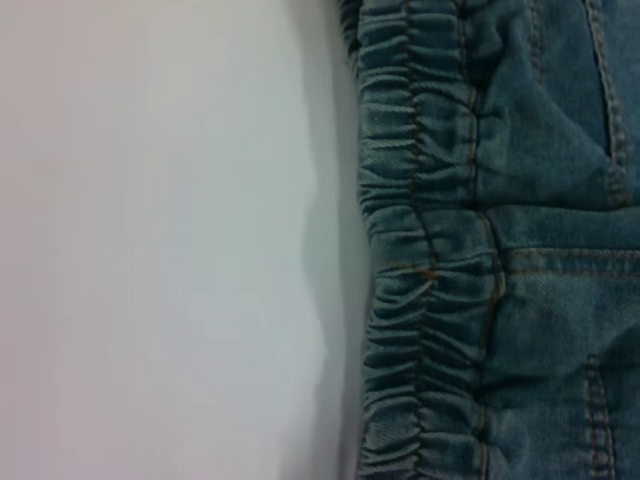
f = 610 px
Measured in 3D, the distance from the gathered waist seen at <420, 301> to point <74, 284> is 10.6 cm.
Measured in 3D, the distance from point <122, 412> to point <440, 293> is 10.5 cm.
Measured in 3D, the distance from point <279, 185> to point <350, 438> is 8.5 cm.
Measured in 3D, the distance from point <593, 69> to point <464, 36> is 8.0 cm.
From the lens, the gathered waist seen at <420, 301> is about 20.1 cm away.
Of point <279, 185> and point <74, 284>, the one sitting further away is point <279, 185>.
